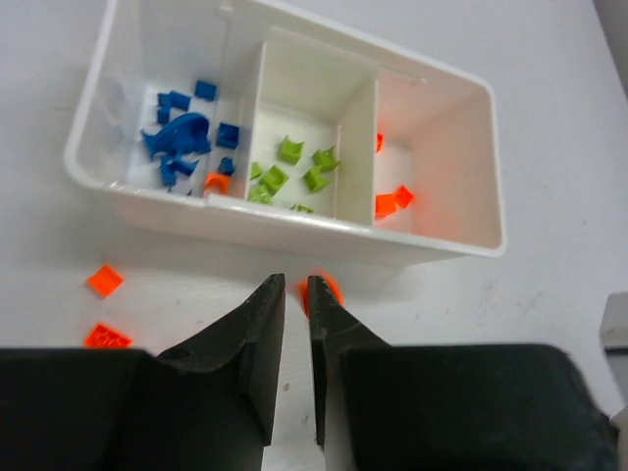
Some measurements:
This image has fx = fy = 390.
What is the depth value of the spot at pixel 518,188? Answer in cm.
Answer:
41.8
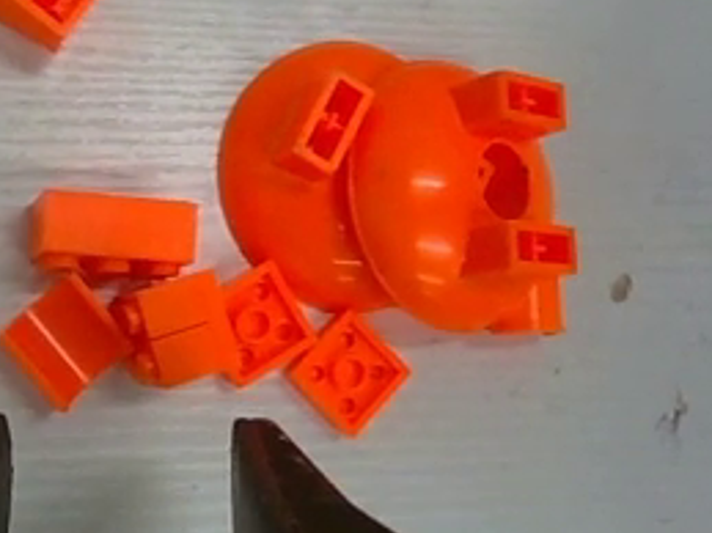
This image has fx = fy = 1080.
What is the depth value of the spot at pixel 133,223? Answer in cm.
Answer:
16.1
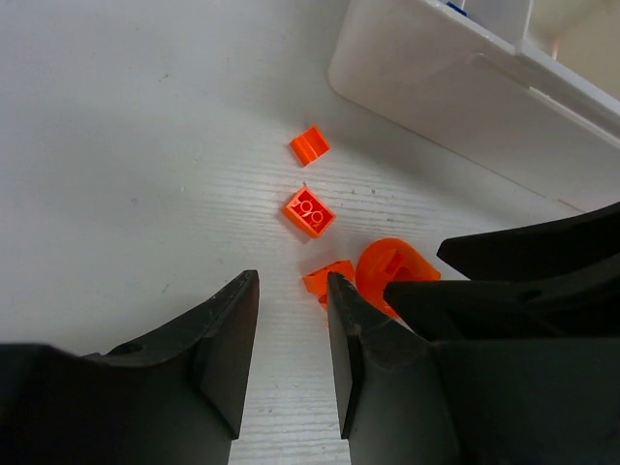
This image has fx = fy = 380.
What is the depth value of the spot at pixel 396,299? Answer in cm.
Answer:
17.9
